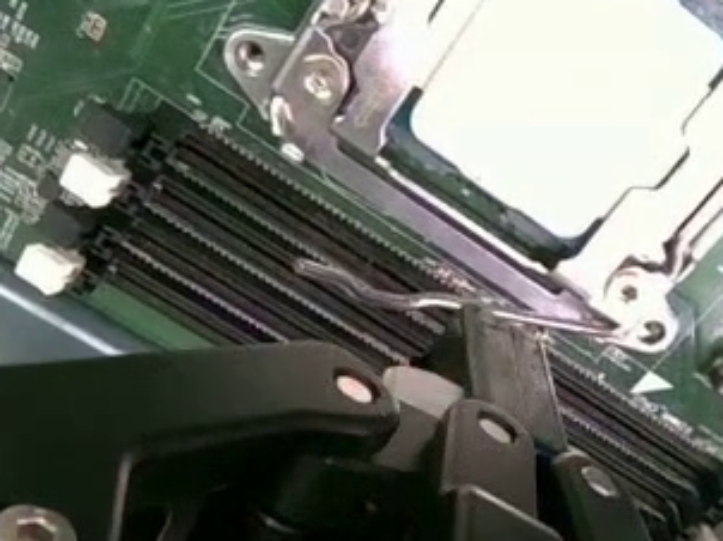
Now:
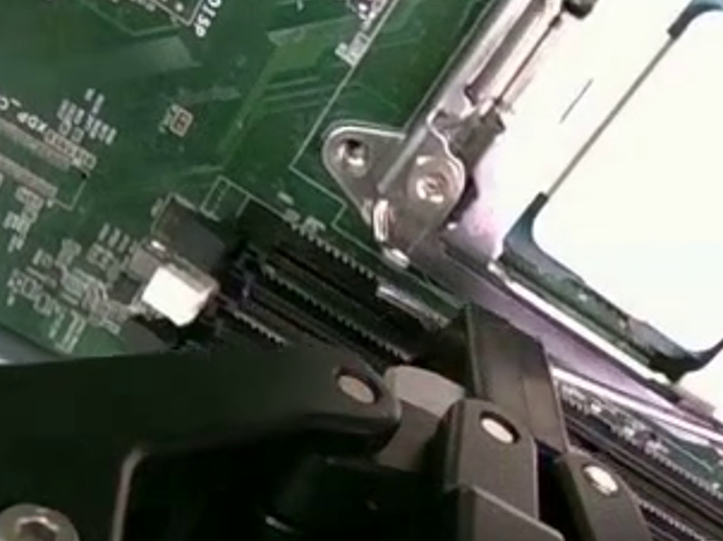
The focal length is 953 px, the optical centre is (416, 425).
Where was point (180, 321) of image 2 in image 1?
[96, 205]
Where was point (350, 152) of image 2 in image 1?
[251, 56]
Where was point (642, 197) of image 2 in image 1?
[507, 90]
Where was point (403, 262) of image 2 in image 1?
[299, 156]
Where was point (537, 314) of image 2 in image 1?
[423, 207]
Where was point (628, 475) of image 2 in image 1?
hidden
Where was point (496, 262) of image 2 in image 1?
[382, 154]
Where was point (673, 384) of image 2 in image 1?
[551, 272]
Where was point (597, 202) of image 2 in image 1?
[467, 95]
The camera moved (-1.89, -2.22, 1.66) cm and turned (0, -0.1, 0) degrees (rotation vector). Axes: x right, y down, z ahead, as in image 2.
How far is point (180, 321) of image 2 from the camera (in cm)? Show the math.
In image 1: (96, 205)
Lens distortion: small
Corrected for the turn = (96, 205) rotated by (0, 0.1, 0) degrees = (98, 205)
Parallax in y = 205 − 321 = -116 px
Pixels from centre = 205 − 425 = -220 px
Depth = (focal length × move down − pixels from centre × move ahead) ÷ parallax = (953 × (-2.22) − (-220) × 1.66) ÷ (-116) = (-2115.66 − (-365.2)) ÷ (-116) = -1750.46 ÷ (-116) = 15.1 cm
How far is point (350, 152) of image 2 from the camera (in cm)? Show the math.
In image 1: (251, 56)
Lens distortion: small
Corrected for the turn = (251, 56) rotated by (0, 0.1, 0) degrees = (253, 56)
Parallax in x = 253 − 350 = -97 px
Pixels from centre = 253 − 416 = -163 px
Depth = (focal length × move right − pixels from centre × move ahead) ÷ parallax = (953 × (-1.89) − (-163) × 1.66) ÷ (-97) = (-1801.17 − (-270.58)) ÷ (-97) = -1530.59 ÷ (-97) = 15.8 cm
